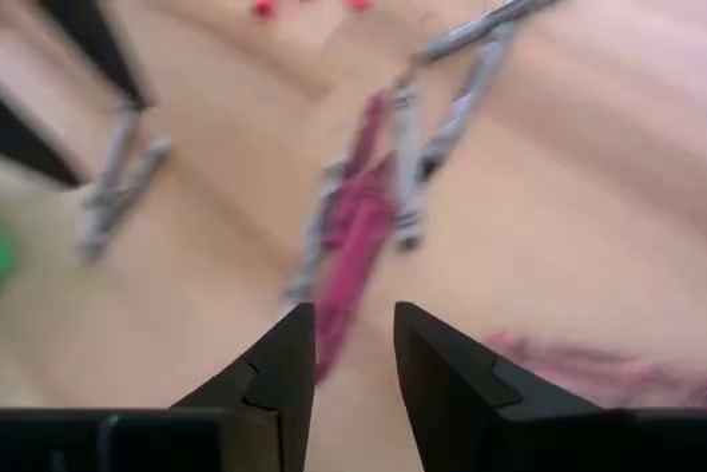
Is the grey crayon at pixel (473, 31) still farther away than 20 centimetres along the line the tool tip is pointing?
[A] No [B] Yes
[A]
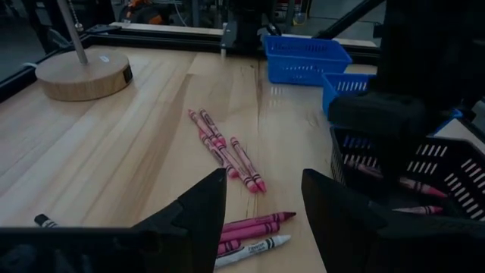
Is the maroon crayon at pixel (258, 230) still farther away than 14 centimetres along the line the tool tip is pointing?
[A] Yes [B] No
[B]
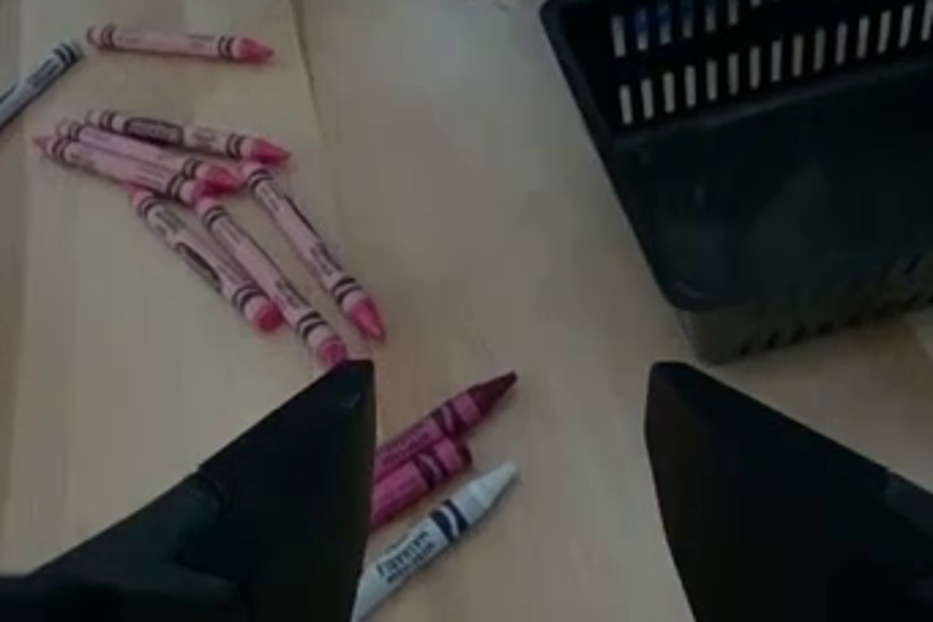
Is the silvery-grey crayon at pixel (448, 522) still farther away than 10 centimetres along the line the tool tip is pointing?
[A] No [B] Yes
[A]
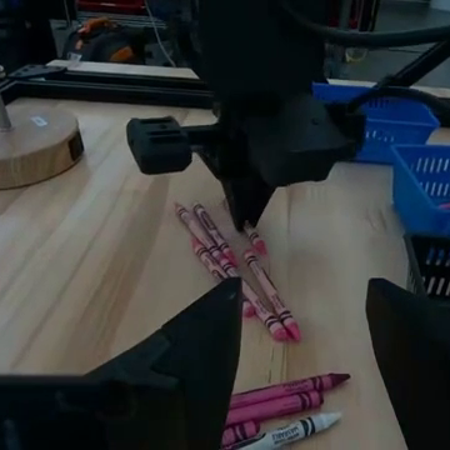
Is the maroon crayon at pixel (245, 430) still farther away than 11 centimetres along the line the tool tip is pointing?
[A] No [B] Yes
[A]
